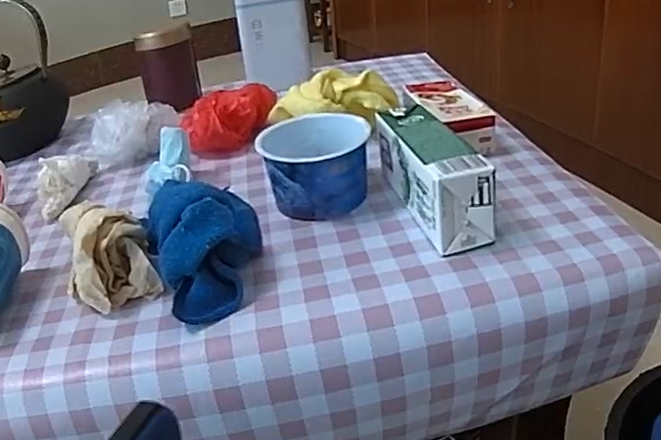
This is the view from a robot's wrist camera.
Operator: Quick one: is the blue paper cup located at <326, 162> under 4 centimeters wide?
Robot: no
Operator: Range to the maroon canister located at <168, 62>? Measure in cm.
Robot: 57.9 centimeters
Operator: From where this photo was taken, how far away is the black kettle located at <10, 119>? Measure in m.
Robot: 0.502 meters
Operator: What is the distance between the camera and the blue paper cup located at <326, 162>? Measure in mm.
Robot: 357 millimeters
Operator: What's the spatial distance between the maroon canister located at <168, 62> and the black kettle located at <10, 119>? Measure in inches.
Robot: 7.9 inches
